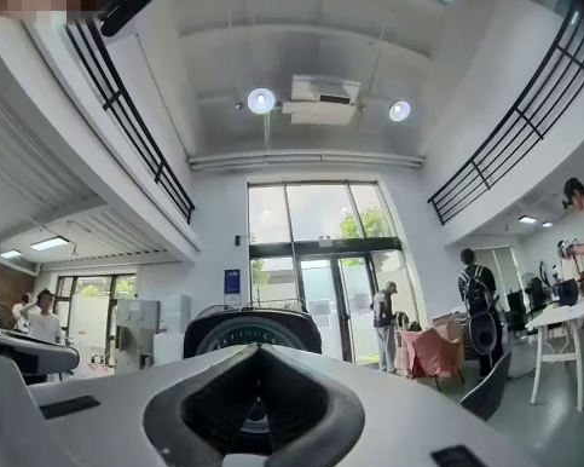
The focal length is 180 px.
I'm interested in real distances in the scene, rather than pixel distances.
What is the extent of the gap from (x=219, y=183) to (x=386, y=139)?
495.6 centimetres

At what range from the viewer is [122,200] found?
1.38m

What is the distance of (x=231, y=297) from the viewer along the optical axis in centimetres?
296.4

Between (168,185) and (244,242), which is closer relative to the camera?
(168,185)

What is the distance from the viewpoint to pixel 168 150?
288.6cm

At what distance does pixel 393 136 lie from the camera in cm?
502.8

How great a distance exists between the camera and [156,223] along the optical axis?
6.518ft

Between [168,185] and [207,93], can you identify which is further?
[207,93]

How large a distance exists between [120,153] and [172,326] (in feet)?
8.44

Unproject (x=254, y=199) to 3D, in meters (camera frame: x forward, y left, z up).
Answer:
(4.336, 0.884, 0.842)

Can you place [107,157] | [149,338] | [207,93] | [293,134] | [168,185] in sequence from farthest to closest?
[293,134]
[207,93]
[168,185]
[149,338]
[107,157]

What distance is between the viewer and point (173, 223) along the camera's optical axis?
7.878 ft

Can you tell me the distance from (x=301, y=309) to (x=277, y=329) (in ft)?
8.99

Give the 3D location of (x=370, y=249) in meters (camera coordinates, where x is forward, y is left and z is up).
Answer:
(4.006, -1.756, -0.335)

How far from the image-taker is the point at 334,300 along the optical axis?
11.321 feet

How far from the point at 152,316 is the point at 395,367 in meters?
4.11

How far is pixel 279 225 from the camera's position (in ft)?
13.33

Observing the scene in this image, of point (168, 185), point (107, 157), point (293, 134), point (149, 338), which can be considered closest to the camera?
point (107, 157)

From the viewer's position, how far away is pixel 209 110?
373.2cm

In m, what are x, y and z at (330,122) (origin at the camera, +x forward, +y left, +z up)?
(3.974, -0.931, 2.527)

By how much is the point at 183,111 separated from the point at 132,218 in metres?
2.70

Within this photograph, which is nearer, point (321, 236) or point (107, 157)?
point (107, 157)

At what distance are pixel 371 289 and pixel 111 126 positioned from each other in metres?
4.67
